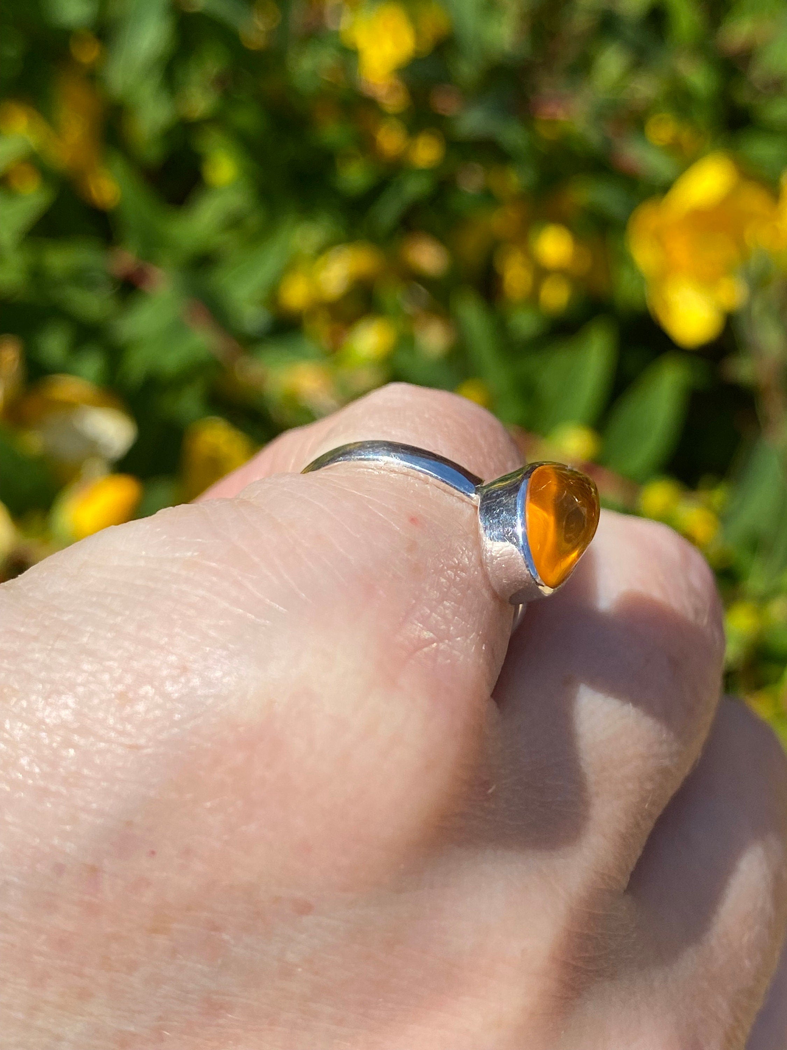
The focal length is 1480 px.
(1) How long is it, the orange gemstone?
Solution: 1.0 centimetres
